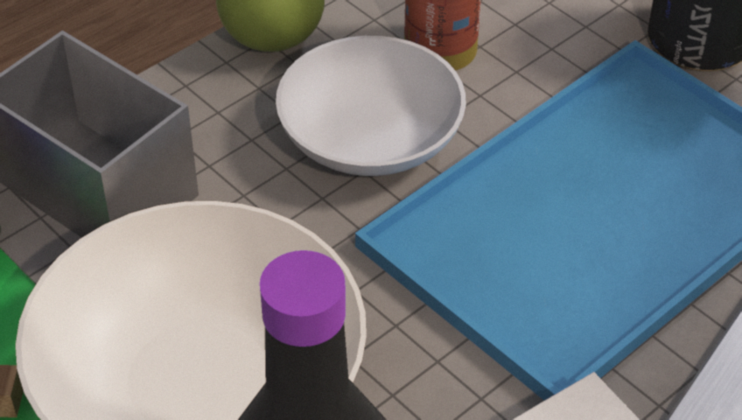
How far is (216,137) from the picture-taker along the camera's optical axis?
3.295 ft

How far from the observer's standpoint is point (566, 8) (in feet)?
3.594

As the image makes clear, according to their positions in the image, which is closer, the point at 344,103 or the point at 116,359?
the point at 116,359

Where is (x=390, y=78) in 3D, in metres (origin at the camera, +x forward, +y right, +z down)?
(1.027, 0.013, -0.089)

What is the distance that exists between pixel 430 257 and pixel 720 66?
0.874ft

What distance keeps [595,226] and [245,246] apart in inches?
8.69

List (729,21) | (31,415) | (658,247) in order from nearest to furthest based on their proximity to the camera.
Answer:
1. (31,415)
2. (658,247)
3. (729,21)

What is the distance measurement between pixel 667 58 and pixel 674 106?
4.6cm

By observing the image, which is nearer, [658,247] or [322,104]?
[658,247]

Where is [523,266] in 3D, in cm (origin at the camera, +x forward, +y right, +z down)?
(92.5, 9.3, 3.5)

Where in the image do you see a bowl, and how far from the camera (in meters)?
(370, 104), 1.021 meters

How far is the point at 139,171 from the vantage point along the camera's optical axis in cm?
90.3

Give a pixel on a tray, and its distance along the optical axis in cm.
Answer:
[577,221], 95.0 cm

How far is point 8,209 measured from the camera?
3.150ft

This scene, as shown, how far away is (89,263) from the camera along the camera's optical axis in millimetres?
882

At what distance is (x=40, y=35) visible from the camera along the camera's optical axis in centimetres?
200.4

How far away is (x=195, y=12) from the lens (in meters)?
2.036

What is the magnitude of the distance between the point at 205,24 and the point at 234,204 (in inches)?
45.54

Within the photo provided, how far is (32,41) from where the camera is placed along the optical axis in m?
1.996
